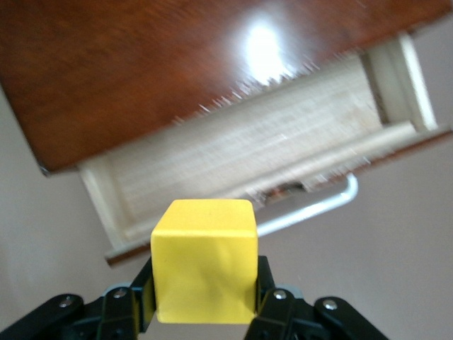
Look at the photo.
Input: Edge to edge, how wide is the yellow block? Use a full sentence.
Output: The yellow block has a width of 49 mm.
